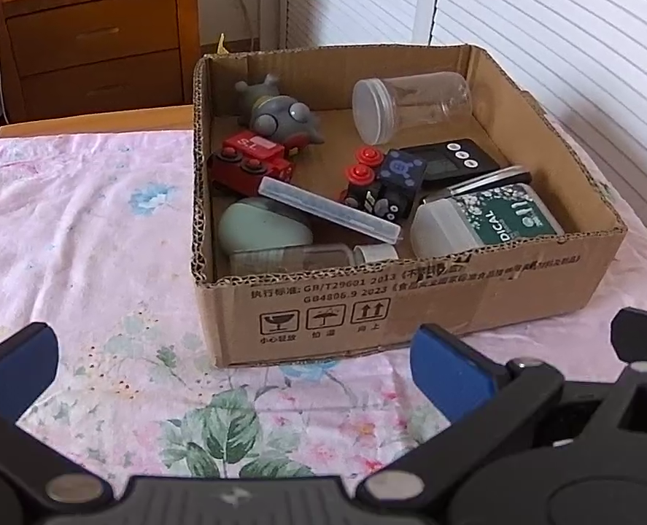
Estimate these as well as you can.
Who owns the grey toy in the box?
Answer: I can't tell from what I see who owns the grey toy.
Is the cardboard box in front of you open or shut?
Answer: Open
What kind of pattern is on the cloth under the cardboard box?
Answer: A floral pattern
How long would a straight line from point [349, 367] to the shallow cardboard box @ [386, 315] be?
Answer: around 1.7 inches
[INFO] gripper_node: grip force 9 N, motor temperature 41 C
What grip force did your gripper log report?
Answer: The log reported a grip force of 9 N.
